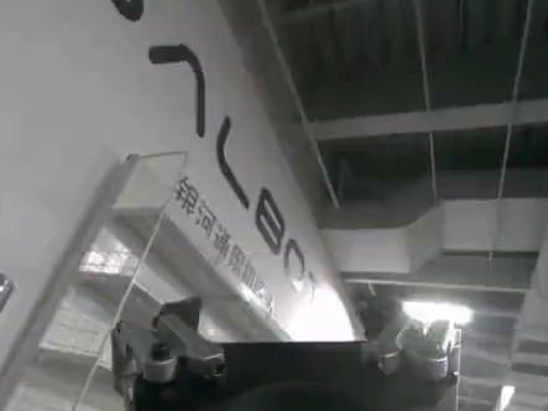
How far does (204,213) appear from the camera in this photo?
8.317ft

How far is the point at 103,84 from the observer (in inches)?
72.45

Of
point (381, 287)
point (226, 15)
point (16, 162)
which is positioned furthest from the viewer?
point (381, 287)

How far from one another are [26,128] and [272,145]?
2154 mm

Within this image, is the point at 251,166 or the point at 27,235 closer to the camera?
the point at 27,235

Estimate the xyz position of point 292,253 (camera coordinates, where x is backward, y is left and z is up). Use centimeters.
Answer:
(-376.7, -16.7, -43.7)

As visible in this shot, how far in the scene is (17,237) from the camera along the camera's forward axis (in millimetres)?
1459

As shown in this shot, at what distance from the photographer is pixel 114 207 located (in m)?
1.724

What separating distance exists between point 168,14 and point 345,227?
268.2 centimetres

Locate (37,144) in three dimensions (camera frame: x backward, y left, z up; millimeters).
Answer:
(-1541, 907, 234)

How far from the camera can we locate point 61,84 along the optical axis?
164.0cm

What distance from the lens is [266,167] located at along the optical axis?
3334 millimetres

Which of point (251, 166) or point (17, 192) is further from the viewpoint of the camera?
point (251, 166)

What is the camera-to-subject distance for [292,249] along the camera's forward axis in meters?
3.769

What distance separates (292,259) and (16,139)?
2655 millimetres

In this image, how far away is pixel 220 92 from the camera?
274.1 centimetres

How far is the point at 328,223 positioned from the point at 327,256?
48.6cm

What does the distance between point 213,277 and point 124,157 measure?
732 millimetres

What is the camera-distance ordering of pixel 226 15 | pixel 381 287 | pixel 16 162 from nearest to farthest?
pixel 16 162, pixel 226 15, pixel 381 287

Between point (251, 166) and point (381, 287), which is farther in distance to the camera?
point (381, 287)

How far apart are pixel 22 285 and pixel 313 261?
3.077 metres

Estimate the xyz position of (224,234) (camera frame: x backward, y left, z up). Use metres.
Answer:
(-2.739, 0.333, -0.195)

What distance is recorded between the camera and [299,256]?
12.861ft
